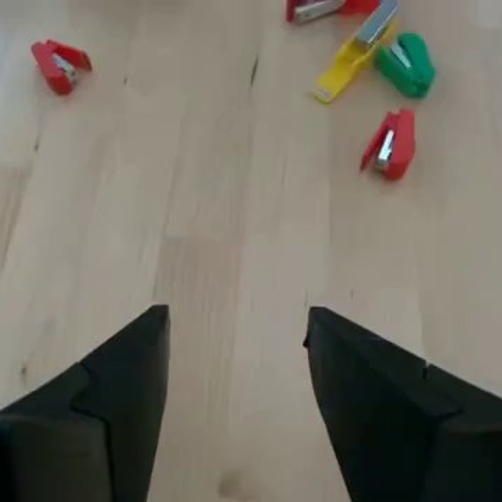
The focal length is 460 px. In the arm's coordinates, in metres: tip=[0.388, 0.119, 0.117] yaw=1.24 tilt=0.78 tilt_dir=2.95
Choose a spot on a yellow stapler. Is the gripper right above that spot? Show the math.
Yellow stapler: pixel (356, 55)
Where the gripper would land: (257, 390)
Error right in the image ≈ 0.074 m
Error up in the image ≈ 0.207 m
Image right, in the arm's axes = (cos(yaw), sin(yaw)) = (cos(1.24), sin(1.24)) = (0.325, 0.946)
Image up, in the arm's axes = (-sin(yaw), cos(yaw)) = (-0.946, 0.325)
Move = error right · image right + error up · image up = 0.074 · (0.325, 0.946) + 0.207 · (-0.946, 0.325) = (-0.172, 0.137) m
New position = tip + move = (0.388, 0.119) + (-0.172, 0.137) = (0.216, 0.256) m
Distance to move = √((-0.172)² + 0.137²) = 0.220 m
Lined up (within 0.02 m)? 0.220 ≥ 0.02, so no
